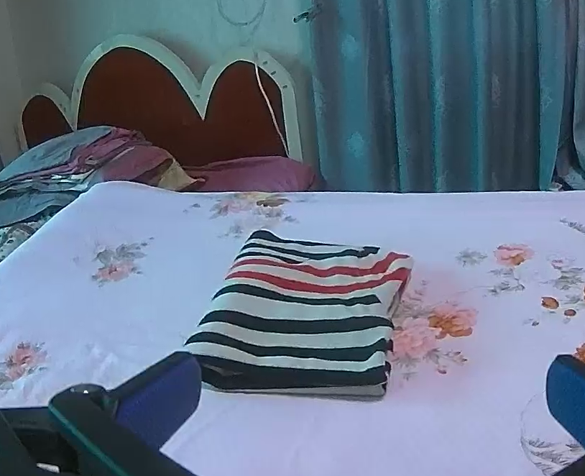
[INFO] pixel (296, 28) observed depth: 189.2 cm
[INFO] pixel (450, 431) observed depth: 43.6 cm
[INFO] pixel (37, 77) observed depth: 232.8 cm
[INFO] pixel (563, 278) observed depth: 61.4 cm
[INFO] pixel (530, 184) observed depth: 180.7 cm
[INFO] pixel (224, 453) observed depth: 46.0 cm
